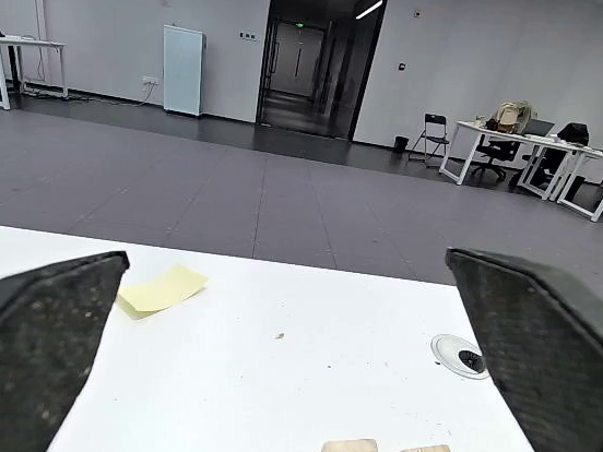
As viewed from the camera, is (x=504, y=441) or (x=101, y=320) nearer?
(x=101, y=320)

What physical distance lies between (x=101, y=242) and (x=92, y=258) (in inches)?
14.99

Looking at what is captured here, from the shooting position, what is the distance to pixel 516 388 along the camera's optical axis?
0.225 ft

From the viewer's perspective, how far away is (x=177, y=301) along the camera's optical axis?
34.2 centimetres

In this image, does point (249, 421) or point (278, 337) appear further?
point (278, 337)

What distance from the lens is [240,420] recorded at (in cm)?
23.6

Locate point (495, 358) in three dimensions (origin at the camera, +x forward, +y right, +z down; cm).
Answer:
(7.6, 4.6, 3.1)

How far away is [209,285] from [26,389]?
1.082ft

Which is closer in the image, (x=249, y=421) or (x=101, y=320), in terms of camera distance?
(x=101, y=320)

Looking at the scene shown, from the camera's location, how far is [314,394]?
0.883ft

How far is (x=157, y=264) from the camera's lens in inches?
15.64

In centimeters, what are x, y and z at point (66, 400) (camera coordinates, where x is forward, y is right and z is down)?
(7.1, -5.2, 3.9)

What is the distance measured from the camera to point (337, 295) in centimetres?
40.8

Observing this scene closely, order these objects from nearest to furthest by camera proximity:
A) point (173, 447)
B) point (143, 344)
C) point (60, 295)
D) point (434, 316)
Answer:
point (60, 295) → point (173, 447) → point (143, 344) → point (434, 316)

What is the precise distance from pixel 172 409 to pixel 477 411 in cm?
25.7

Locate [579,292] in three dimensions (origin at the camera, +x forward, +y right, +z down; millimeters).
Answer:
(59, 51, 12)

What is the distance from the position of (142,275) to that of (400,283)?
0.333 meters

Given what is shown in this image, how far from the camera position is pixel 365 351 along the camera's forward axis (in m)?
0.328

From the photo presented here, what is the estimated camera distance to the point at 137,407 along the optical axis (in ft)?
0.761

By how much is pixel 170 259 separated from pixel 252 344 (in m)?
0.171

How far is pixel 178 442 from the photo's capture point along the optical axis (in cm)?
21.5

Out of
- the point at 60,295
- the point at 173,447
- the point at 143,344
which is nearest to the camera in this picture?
the point at 60,295

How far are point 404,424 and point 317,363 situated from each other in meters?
0.088
